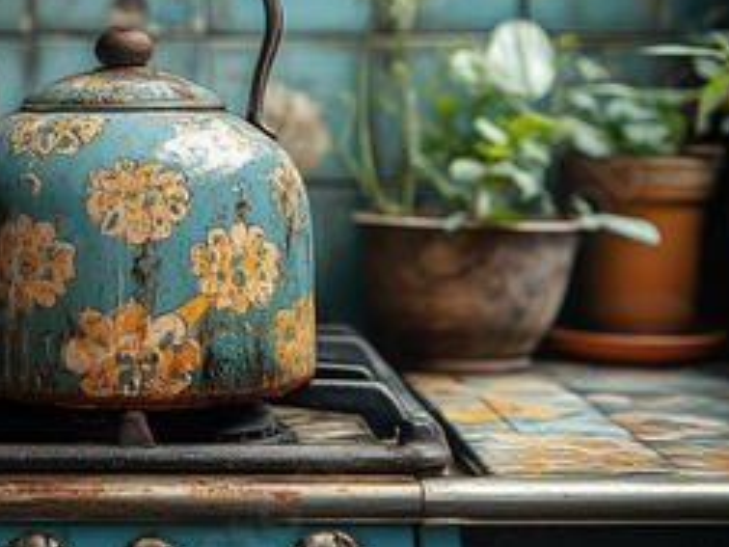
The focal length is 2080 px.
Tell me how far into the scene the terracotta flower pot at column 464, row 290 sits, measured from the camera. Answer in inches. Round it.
Its depth is about 54 in.
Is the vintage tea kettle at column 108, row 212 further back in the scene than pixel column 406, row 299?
no
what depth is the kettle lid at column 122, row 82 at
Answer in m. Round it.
Its depth is about 1.13 m.
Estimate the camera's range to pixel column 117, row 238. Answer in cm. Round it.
The depth is 107 cm.
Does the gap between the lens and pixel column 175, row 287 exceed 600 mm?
yes
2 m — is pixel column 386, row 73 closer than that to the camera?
yes
